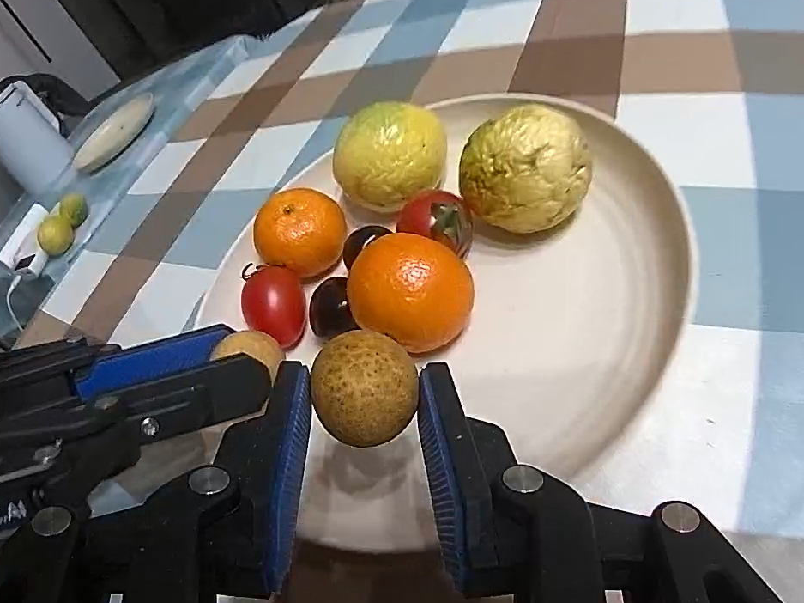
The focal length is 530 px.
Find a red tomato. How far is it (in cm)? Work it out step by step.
Pixel: (434, 214)
Endpoints: (405, 204), (472, 231)
Apparent size = sqrt((472 - 405)**2 + (231 - 204)**2) = 72 px
Physical size ~ 2.7 cm
Depth = focal length * physical size / apparent size = 530 * 2.7 / 72 = 19.9 cm
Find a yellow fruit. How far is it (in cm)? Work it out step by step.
Pixel: (391, 149)
Endpoints: (334, 153), (445, 160)
Apparent size = sqrt((445 - 334)**2 + (160 - 153)**2) = 111 px
Physical size ~ 4.9 cm
Depth = focal length * physical size / apparent size = 530 * 4.9 / 111 = 23.4 cm
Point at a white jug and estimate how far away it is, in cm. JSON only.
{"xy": [15, 124], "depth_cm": 91.1}
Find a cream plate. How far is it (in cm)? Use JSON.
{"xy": [583, 311], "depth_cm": 16.9}
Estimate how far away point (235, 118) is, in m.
0.44
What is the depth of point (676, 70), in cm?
22.8
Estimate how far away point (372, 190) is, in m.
0.22
